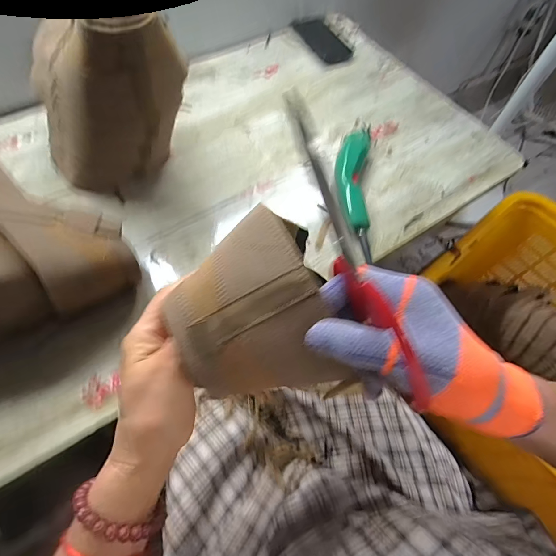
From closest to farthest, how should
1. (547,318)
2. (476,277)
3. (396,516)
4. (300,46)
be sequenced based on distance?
1. (396,516)
2. (547,318)
3. (300,46)
4. (476,277)

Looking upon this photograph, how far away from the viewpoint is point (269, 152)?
63.3 centimetres

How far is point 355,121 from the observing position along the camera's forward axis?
0.69 metres

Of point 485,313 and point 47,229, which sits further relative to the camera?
point 485,313

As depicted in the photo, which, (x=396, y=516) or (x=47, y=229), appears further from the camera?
(x=47, y=229)

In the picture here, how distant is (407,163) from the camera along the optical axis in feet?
2.08

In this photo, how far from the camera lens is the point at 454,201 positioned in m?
0.59

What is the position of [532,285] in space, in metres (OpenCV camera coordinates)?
(0.672, 0.019, 0.893)

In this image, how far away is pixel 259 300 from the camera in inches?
8.48

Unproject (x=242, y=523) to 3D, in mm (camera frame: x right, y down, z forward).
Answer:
(-39, 268, 370)

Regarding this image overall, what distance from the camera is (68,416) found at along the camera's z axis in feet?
1.32

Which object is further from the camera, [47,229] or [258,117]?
[258,117]

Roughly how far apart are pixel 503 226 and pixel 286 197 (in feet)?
2.14

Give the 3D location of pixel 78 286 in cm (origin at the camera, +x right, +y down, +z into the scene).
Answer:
(-22.8, 0.9, 38.6)

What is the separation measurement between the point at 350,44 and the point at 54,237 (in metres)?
0.81

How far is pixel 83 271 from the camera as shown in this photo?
380 mm

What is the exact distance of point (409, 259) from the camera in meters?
1.00

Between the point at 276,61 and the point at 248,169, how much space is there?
0.34m

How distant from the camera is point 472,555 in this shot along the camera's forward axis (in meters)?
0.23

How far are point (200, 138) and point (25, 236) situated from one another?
384mm

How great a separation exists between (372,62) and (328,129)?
9.95 inches

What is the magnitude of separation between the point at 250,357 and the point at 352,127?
604mm

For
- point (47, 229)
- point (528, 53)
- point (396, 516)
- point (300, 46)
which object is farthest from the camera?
point (528, 53)
